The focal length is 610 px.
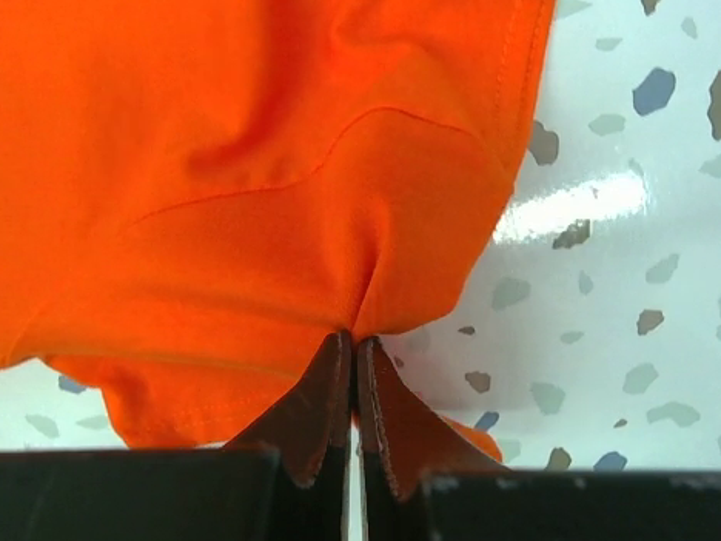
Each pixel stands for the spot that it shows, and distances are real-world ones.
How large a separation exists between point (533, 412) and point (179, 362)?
0.457 ft

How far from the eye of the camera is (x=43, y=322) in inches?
9.35

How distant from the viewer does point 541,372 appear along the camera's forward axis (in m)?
0.234

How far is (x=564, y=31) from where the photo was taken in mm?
199

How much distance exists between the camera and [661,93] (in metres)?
0.202

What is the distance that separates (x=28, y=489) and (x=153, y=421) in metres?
0.223

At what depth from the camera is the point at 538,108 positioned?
0.679 feet

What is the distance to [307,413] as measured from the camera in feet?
0.306

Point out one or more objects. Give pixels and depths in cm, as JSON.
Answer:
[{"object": "cloth", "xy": [318, 207], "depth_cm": 21.3}]

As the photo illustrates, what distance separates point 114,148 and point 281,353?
0.095 meters

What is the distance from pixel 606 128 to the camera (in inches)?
8.12

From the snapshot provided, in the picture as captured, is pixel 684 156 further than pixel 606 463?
No

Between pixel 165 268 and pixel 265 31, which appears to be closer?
pixel 265 31

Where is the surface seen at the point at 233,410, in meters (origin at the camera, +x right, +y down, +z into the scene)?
(-0.049, 0.054, 0.234)

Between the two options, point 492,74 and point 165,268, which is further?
point 165,268

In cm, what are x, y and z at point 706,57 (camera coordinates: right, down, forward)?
(11.3, -7.0, 19.7)

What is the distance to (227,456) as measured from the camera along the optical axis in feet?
0.110
